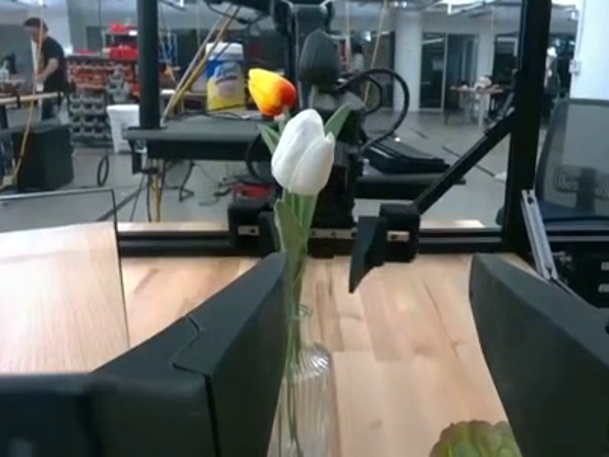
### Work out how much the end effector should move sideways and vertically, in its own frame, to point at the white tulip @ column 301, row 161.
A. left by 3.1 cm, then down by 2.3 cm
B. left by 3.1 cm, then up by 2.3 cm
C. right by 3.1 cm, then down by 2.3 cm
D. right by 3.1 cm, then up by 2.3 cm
A.

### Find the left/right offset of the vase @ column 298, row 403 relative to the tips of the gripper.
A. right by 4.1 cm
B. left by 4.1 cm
B.

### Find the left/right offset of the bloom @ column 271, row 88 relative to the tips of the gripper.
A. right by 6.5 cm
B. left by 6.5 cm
B.

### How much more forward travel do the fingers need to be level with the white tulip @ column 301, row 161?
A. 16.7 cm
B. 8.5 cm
A.

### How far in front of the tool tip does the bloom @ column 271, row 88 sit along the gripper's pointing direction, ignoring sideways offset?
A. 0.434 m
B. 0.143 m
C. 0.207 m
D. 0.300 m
D.

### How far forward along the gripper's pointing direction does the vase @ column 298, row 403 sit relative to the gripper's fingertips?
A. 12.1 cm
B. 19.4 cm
B.

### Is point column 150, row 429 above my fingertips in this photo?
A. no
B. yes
A.

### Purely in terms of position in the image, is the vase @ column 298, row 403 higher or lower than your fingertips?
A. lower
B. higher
A.

